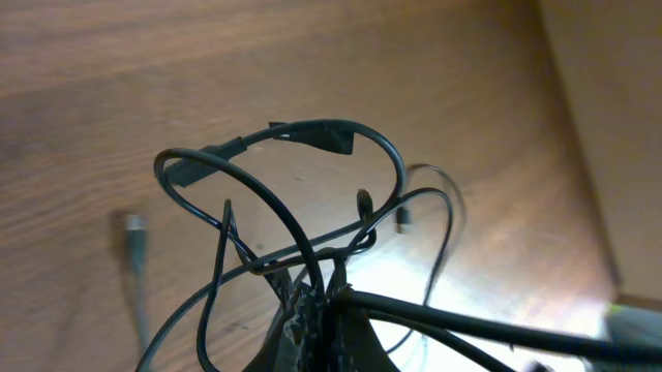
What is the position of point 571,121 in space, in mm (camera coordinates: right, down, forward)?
(488, -133, 677)

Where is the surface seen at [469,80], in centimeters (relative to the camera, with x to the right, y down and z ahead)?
(21.4, -16.7, 52.3)

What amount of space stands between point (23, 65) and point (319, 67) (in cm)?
26.2

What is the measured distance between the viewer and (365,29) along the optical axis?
42.9 centimetres

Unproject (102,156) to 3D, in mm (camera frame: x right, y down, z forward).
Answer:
(-189, -25, 275)

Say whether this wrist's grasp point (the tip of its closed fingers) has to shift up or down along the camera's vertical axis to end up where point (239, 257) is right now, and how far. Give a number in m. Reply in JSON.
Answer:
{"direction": "down", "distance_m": 0.035}

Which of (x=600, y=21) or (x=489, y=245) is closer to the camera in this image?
(x=489, y=245)

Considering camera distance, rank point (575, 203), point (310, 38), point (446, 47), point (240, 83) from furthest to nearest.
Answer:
point (575, 203) > point (446, 47) > point (310, 38) > point (240, 83)

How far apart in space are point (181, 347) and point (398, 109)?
1.184ft

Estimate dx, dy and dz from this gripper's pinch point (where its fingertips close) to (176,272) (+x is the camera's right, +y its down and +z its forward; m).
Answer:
(-0.136, 0.042, 0.198)

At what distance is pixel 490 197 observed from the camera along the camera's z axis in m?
0.52

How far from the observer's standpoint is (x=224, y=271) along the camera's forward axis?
12.38 inches

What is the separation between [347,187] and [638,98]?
1.910ft

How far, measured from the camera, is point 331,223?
0.38 m

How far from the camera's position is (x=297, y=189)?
35.9 centimetres

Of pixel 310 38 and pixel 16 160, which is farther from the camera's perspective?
pixel 310 38

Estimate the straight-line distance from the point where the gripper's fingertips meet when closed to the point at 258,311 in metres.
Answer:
0.26

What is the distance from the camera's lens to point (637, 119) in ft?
1.97

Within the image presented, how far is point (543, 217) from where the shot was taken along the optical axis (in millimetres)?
593

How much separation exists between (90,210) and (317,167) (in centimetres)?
21.1

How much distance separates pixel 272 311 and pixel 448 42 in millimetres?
451

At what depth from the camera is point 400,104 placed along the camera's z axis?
446mm

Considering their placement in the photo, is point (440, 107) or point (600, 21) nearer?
point (440, 107)

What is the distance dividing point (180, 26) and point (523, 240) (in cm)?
57.7

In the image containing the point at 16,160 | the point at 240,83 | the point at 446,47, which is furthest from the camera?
the point at 446,47

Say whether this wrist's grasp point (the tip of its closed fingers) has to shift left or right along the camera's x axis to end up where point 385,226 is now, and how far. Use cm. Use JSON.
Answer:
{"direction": "right", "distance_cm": 6.7}

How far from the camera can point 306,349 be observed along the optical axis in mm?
62
